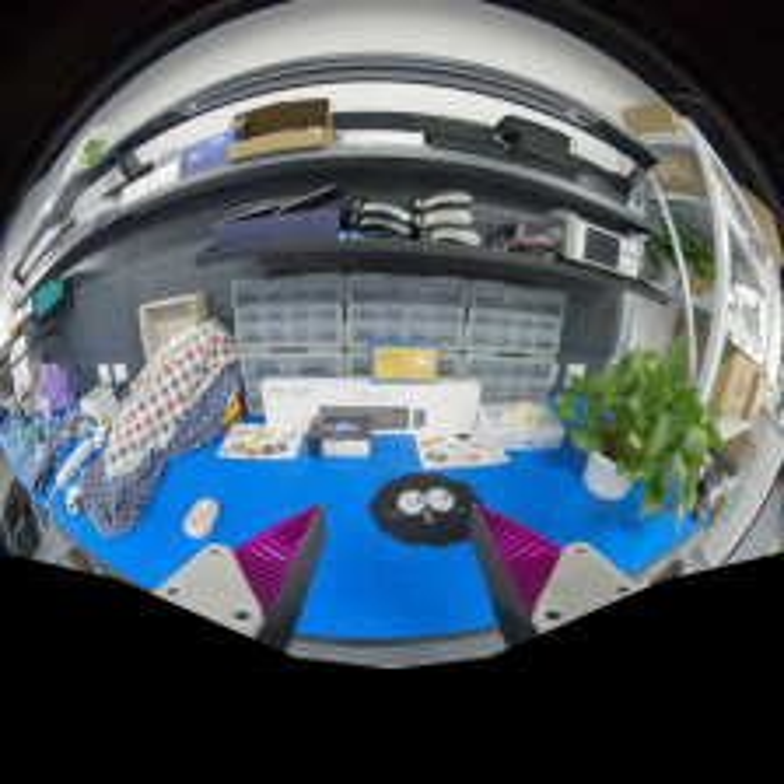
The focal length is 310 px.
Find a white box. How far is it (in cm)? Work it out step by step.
Location: (288, 404)
Opposite edges: (267, 406), (477, 406)
Size in the image = 477 - 267 = 210 px
Actual size ≈ 53.2 cm
Depth = focal length · actual size / size in the image = 310 · 53.2 / 210 = 78.5 cm
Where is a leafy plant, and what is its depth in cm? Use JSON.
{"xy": [642, 414], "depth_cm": 38.8}
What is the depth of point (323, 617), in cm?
33.8
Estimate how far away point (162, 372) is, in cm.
64.4
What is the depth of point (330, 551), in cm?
45.3
